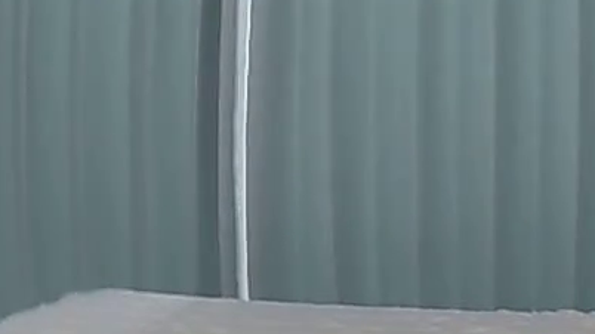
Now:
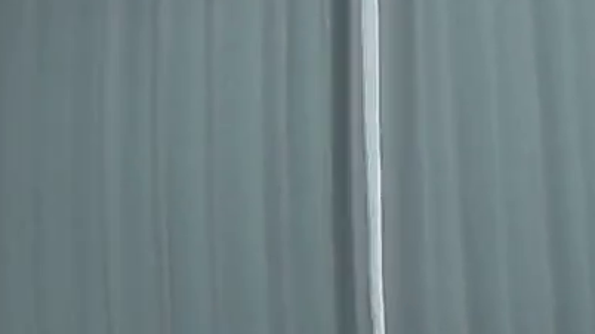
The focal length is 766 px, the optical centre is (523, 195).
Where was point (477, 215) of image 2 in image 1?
[347, 75]
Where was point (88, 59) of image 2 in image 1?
out of view
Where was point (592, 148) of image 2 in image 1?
[469, 16]
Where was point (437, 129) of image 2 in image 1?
out of view
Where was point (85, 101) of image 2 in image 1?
out of view
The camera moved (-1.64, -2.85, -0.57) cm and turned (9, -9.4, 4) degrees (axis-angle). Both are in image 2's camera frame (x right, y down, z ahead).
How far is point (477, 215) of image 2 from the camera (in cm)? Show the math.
In image 1: (347, 75)
Lens distortion: small
With the camera's turn undone = (347, 75) rotated by (-9, 9.4, -4) degrees = (473, 206)
Disparity in y = 206 - 215 = -9 px, too small to triangulate
Depth by eye ≈ 193.1 cm
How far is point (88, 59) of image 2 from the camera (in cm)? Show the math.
In image 1: out of view, so can't triangulate
Depth by eye ≈ 214.2 cm
